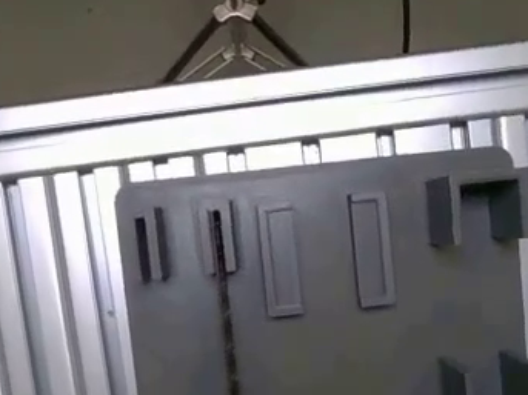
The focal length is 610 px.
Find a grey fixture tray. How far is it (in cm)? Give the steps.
Position in the image: (374, 268)
Endpoints: (134, 357), (522, 325)
Size in pixels = √((522 - 134)² + (357 - 325)²) = 389 px
Physical size ≈ 20.5 cm
Distance = focal length × physical size / size in pixels = 610 × 20.5 / 389 = 32.1 cm
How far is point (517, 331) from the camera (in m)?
0.32
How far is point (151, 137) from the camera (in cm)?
31.8
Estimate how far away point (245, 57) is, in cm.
93.7
